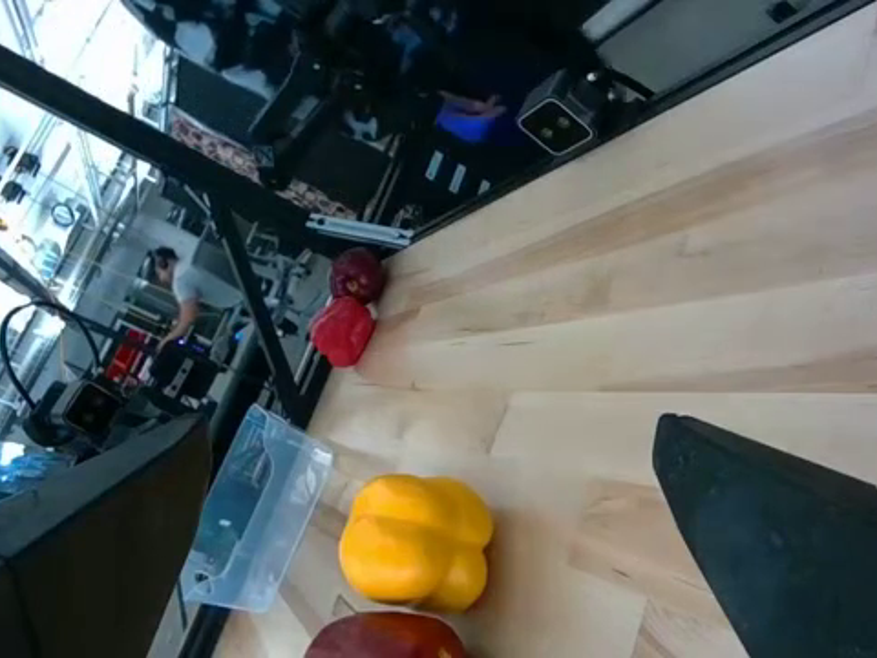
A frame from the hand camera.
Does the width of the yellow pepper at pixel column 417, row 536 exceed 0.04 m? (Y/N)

Y.

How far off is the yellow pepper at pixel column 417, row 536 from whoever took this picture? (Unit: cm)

30.0 cm.

